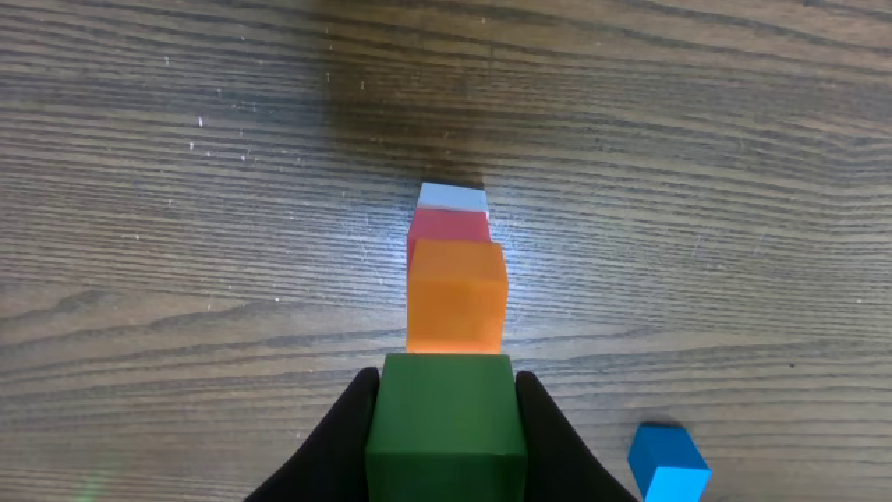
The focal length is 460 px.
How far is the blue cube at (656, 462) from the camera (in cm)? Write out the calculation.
Actual size ≈ 3.5 cm
Endpoints: (629, 462), (705, 462)
Apparent size = 705 − 629 = 76 px
Depth = focal length × actual size ÷ apparent size = 460 × 3.5 ÷ 76 = 21.2 cm
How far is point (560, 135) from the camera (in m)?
0.176
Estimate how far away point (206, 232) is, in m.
0.195
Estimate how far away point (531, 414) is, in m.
0.081
